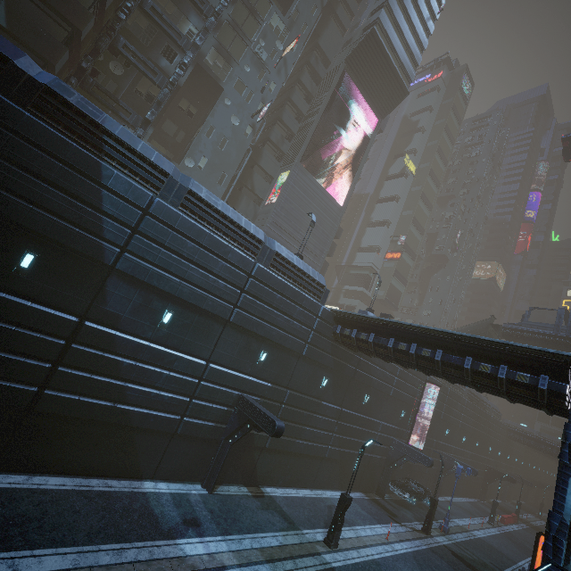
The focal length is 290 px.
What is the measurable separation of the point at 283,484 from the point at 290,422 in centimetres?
417

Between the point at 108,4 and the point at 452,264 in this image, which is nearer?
the point at 108,4

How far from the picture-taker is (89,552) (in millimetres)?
8883

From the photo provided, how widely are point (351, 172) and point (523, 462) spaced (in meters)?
67.3

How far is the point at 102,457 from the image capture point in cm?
1235

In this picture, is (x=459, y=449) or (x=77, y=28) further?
(x=459, y=449)

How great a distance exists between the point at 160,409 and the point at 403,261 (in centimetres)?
5304

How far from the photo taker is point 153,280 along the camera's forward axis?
42.2ft

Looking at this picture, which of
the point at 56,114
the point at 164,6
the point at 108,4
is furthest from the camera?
the point at 164,6

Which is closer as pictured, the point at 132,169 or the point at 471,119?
the point at 132,169

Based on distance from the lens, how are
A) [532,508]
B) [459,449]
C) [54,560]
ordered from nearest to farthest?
[54,560], [459,449], [532,508]

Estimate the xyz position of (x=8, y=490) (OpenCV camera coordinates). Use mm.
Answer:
(-9514, 7032, 9805)

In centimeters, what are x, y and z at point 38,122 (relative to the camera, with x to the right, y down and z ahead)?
(-880, -581, 1018)

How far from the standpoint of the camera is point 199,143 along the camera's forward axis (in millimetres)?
26156

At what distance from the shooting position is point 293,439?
1889cm

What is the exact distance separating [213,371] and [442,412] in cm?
2989

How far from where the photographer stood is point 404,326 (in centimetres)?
1662

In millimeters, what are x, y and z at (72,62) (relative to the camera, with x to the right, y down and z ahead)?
(-15139, -15837, 20312)

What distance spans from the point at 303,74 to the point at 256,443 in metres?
39.4

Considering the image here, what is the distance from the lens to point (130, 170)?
493 inches

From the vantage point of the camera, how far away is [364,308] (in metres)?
54.0

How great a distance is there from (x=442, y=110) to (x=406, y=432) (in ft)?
227

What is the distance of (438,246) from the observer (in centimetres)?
6600
